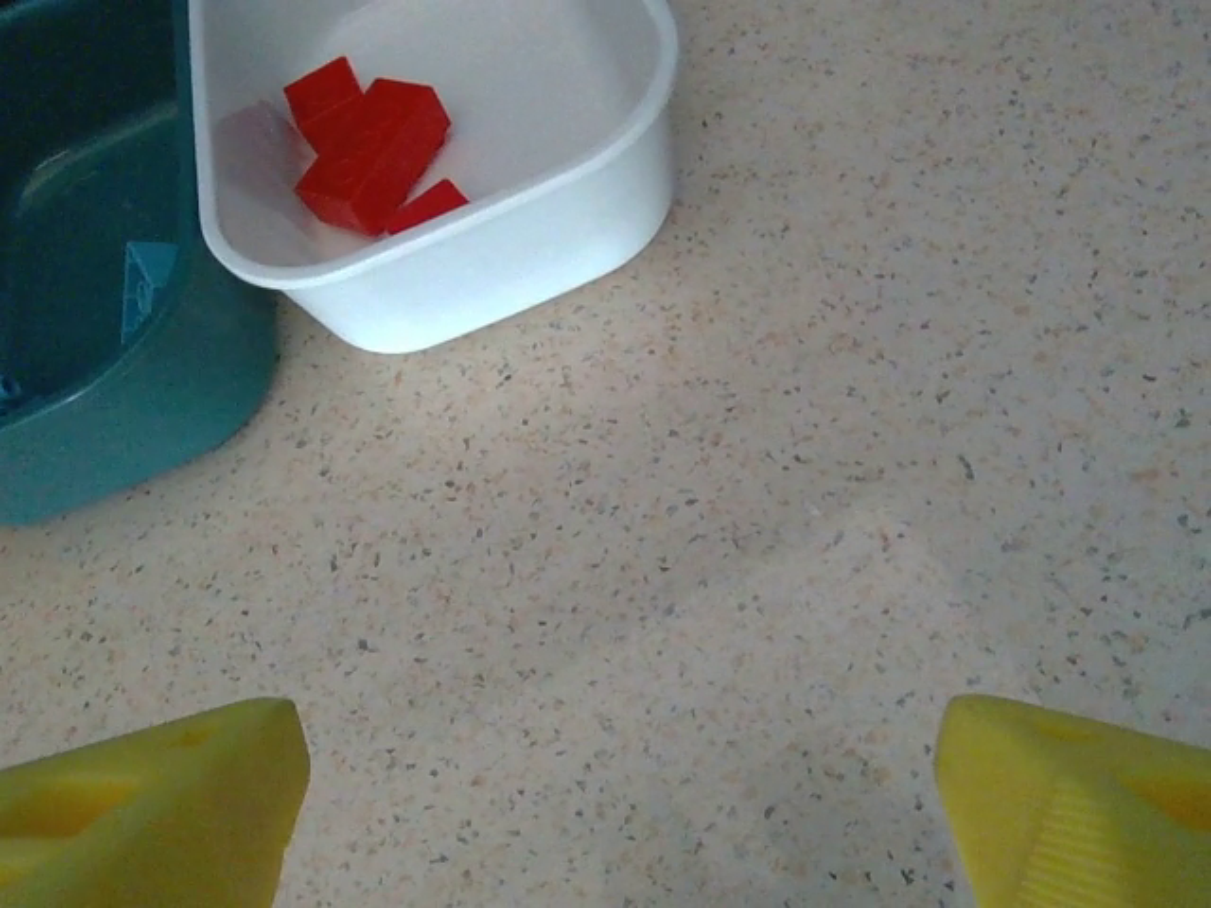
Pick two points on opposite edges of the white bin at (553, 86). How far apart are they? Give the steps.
True span ≈ 15.9 cm
Opposite edges: (199, 176), (672, 176)
Span in the image = 672 − 199 = 473 px
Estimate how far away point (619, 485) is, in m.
0.237
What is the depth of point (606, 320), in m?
0.265
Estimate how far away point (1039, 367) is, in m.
0.221
